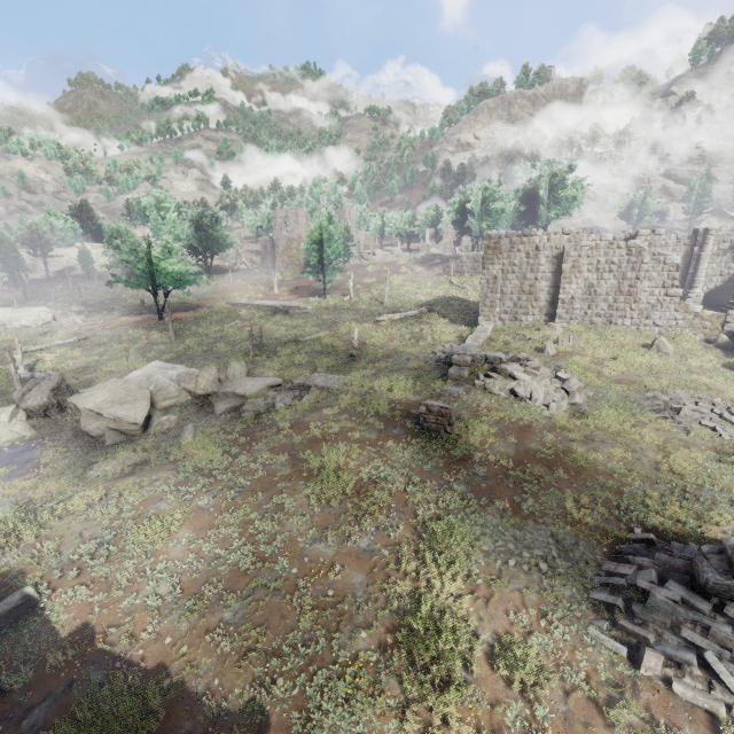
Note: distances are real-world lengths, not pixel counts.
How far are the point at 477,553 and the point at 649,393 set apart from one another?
12.3 metres

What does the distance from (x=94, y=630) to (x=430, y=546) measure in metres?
7.80

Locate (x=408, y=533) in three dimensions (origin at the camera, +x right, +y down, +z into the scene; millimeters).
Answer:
(1150, 4582, 10078)

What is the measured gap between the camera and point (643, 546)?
29.9ft

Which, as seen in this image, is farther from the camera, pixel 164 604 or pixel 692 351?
pixel 692 351

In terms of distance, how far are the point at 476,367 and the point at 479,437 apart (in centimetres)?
552

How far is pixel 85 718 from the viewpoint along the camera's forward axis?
662cm

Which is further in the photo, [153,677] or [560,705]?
[153,677]

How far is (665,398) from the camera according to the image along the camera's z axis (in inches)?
614

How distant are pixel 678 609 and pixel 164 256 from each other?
49610mm

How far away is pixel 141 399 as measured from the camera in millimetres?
18203

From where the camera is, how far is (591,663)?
721 centimetres

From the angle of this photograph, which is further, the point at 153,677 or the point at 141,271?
the point at 141,271

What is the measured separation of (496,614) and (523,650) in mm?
785

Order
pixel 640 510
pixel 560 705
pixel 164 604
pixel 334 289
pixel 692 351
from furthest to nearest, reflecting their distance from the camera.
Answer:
pixel 334 289, pixel 692 351, pixel 640 510, pixel 164 604, pixel 560 705

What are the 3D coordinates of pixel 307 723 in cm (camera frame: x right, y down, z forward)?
(-104, 626, 645)

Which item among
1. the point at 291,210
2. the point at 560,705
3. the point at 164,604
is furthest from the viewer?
the point at 291,210

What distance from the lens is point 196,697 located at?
22.4ft

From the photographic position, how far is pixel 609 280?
23266 mm

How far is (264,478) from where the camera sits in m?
12.0

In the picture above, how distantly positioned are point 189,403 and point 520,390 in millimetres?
16723

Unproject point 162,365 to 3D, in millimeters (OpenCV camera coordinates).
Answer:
(-12821, -108, 22984)

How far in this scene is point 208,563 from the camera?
9.23 metres
